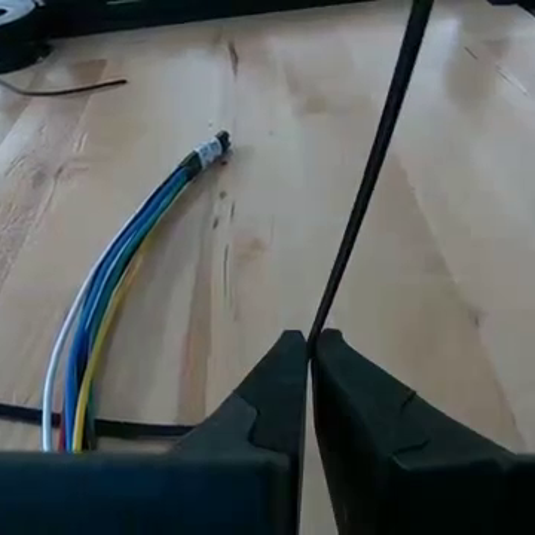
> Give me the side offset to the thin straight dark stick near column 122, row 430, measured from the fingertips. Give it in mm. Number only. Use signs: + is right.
-51
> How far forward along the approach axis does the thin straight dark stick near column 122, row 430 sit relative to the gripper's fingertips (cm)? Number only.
2.2
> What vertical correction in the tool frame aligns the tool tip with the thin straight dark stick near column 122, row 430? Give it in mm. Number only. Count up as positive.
-39
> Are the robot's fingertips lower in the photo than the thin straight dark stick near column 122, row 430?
no
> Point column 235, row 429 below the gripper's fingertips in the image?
yes
